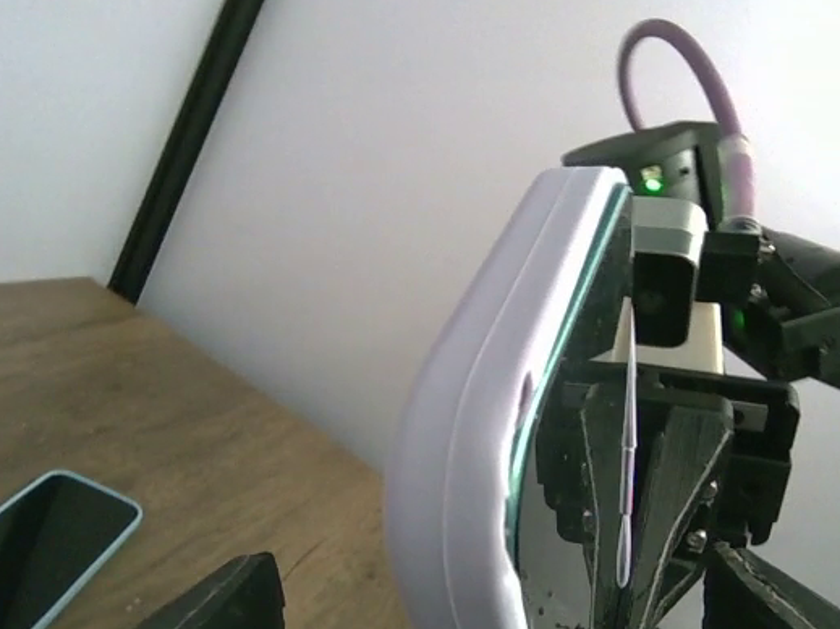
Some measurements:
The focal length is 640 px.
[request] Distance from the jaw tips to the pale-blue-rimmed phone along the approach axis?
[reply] Around 24.3 centimetres forward.
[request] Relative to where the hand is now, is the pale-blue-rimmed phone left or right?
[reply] Left for the pale-blue-rimmed phone.
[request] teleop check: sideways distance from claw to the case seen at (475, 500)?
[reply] Something like 0.2 centimetres to the left.
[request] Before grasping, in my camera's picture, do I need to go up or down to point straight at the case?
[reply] In the picture, up.
